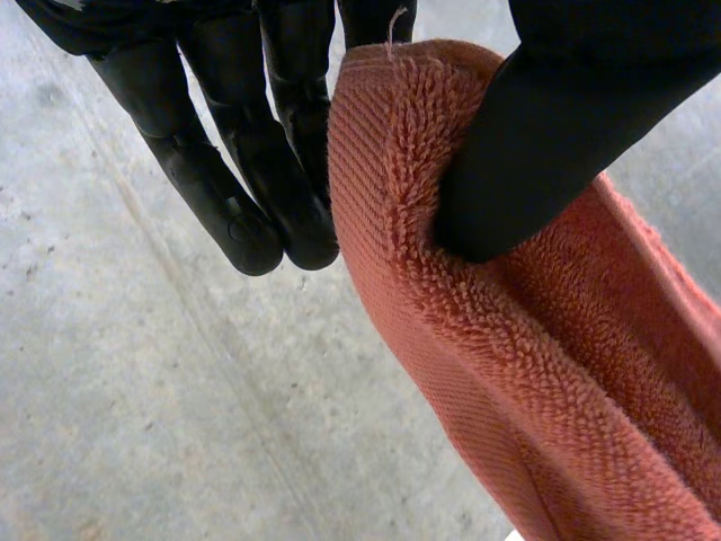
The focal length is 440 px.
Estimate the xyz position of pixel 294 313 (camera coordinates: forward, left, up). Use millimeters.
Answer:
(744, 112, -67)

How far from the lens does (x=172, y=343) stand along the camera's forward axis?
67.9 centimetres

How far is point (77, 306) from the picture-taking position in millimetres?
651

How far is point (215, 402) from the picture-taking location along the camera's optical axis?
679mm

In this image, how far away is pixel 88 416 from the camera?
0.62 m

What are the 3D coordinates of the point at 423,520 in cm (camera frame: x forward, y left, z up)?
(73.9, -10.3, -41.4)

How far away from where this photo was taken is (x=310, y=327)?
748mm

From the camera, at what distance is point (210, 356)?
2.268 feet

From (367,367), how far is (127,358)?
0.38 meters

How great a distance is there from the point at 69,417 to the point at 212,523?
253 mm

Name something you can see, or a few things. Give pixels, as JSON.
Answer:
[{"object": "orange towel", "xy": [506, 373]}]

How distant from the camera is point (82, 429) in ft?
2.02

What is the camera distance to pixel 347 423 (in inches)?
29.01

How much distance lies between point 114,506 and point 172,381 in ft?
0.59

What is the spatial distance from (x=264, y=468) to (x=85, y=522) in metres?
0.24
